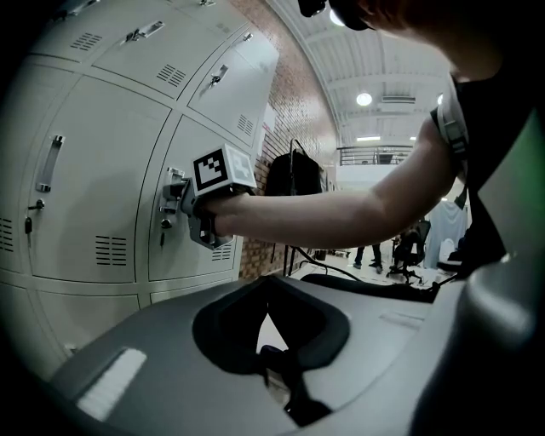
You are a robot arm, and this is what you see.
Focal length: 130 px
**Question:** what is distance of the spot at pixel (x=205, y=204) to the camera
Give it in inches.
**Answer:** 7.7in

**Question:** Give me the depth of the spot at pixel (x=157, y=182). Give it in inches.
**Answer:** 8.5in

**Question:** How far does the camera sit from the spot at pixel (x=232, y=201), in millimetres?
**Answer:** 190mm

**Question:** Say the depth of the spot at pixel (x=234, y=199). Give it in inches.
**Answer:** 7.5in

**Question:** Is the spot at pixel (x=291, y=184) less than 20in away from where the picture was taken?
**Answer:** no

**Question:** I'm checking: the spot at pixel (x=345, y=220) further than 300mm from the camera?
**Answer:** no

